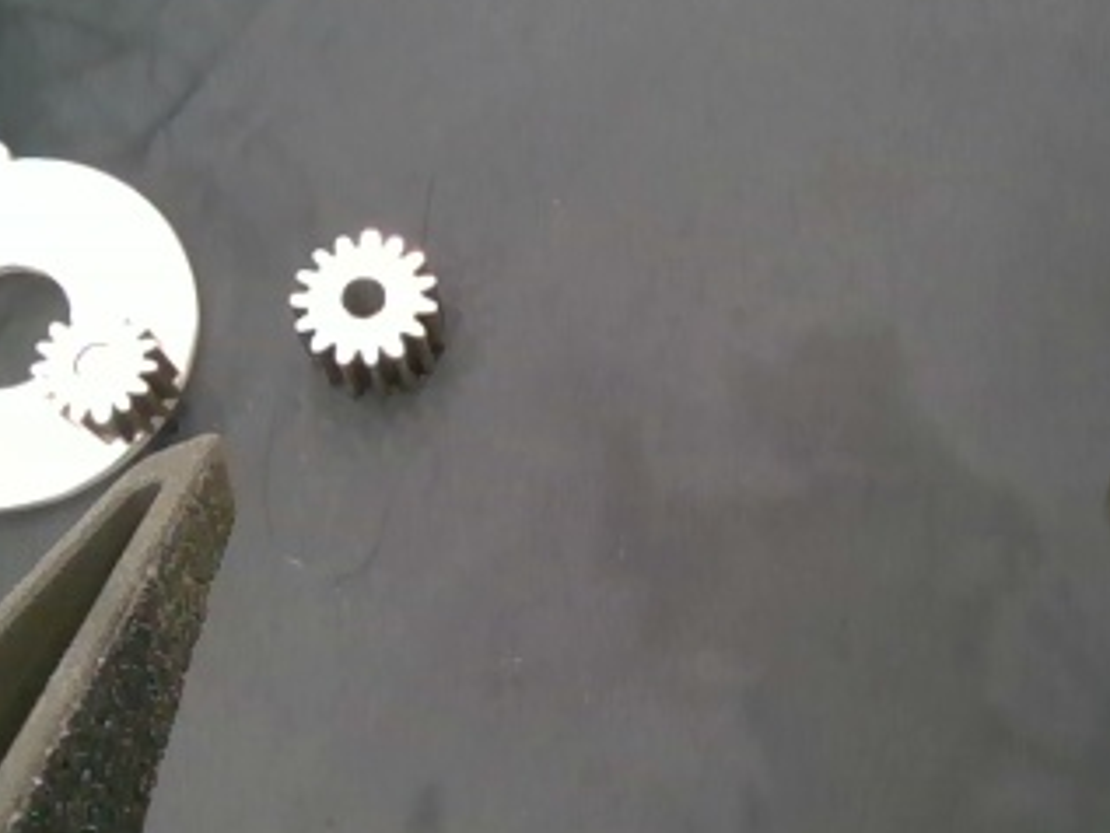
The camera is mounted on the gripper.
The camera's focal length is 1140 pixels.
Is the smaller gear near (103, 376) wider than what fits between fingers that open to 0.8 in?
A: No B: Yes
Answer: B: Yes
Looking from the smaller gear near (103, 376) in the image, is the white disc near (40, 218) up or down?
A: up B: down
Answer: A: up
